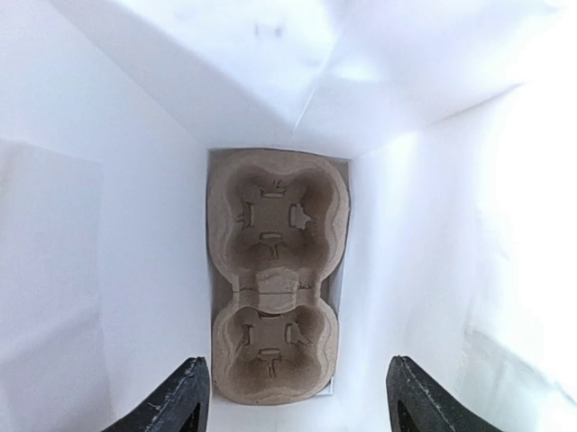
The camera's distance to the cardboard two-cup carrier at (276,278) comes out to 0.23 meters.
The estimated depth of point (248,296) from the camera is 0.23 meters.
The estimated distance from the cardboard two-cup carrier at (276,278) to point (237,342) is 0.07 meters.
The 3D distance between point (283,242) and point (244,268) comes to 0.04 meters.
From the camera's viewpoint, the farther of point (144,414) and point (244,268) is point (244,268).
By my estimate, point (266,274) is 0.23 meters from the camera.
